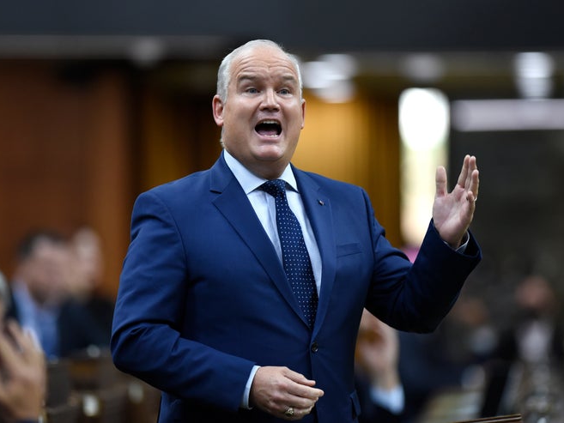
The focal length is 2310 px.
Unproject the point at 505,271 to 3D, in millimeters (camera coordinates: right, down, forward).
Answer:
(4097, 1103, 42434)

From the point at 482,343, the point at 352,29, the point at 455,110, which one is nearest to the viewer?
the point at 352,29

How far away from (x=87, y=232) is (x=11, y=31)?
369 centimetres

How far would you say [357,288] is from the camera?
18.3 ft

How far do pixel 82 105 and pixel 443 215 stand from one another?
718 inches

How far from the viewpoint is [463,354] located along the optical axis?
1090 inches

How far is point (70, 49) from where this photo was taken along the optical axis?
21.4 meters

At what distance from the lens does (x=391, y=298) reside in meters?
5.71

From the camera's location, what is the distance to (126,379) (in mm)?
12048

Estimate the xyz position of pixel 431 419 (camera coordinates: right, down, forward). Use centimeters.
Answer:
(77, 108, 1196)

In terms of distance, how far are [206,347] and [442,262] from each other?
63cm

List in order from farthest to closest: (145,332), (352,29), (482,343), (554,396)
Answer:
(482,343), (352,29), (554,396), (145,332)

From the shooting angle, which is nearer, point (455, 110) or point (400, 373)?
point (400, 373)

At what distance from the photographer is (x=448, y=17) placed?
20.1 m

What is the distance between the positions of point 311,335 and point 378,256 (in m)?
0.53

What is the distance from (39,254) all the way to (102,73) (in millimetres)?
6246

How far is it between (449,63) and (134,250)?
58.9 feet

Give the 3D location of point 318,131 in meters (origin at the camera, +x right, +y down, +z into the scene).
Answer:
(0.46, -1.00, 29.06)

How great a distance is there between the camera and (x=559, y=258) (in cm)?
4387

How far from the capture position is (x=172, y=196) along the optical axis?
5.51 m

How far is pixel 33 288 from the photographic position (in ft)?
58.4

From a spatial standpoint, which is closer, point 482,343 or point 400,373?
point 400,373
